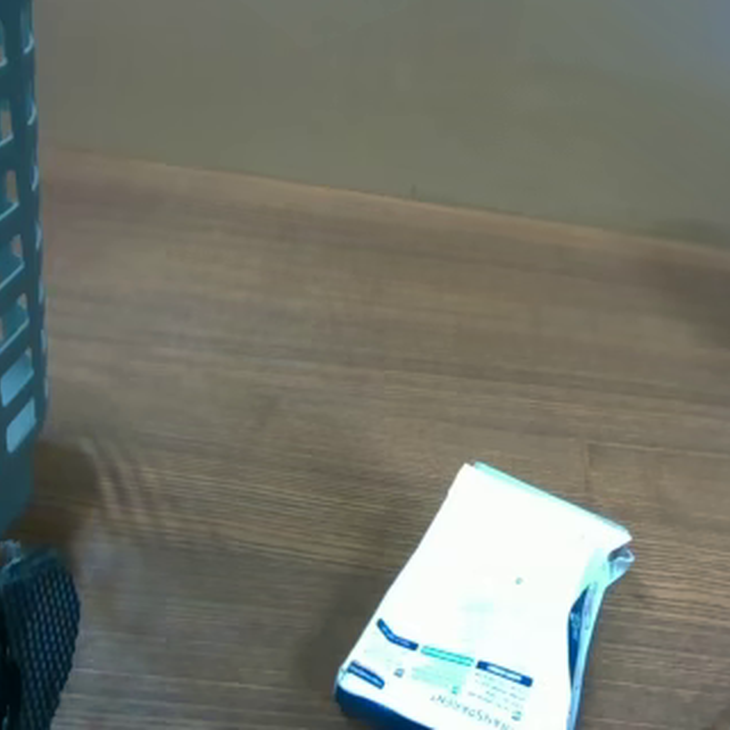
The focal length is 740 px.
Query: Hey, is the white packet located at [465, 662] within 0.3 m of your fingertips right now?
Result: yes
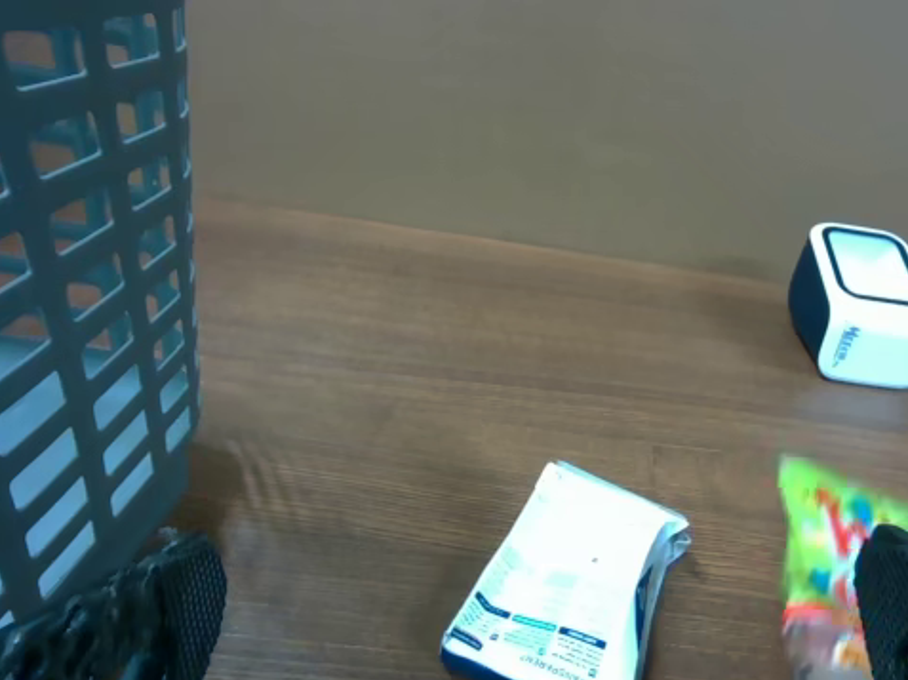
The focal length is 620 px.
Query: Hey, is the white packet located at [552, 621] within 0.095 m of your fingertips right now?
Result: no
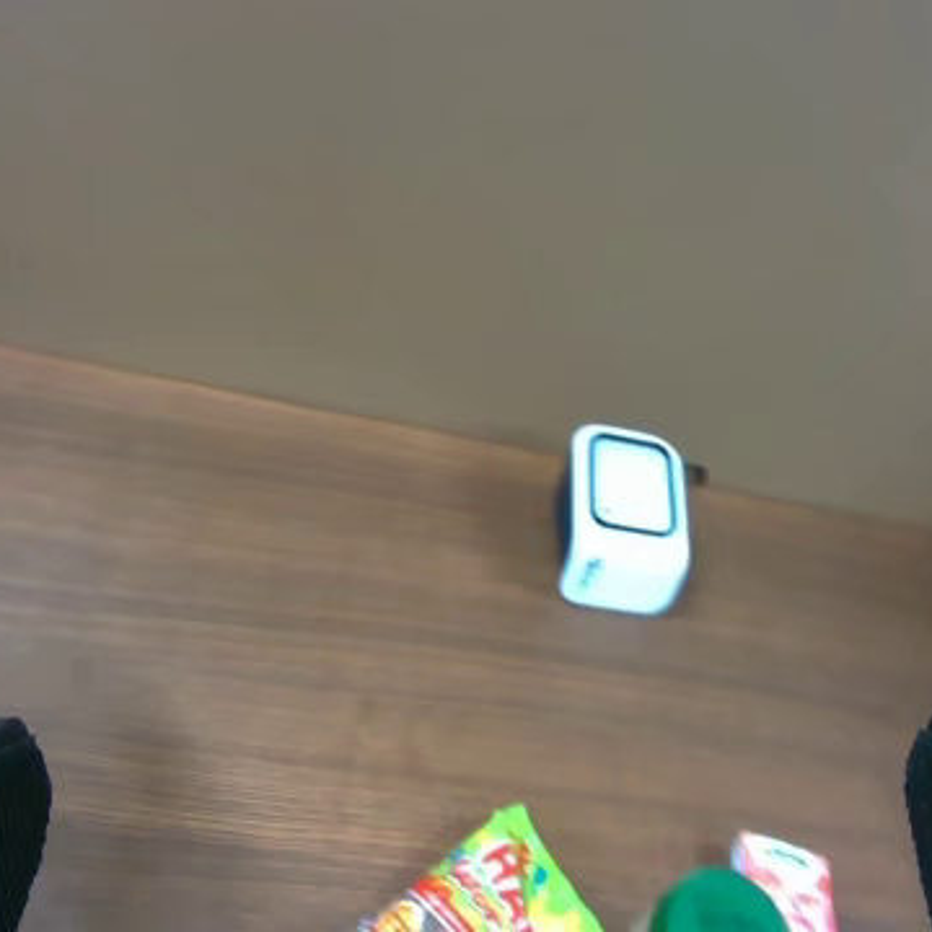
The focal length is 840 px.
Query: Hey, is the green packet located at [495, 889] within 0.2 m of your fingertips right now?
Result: no
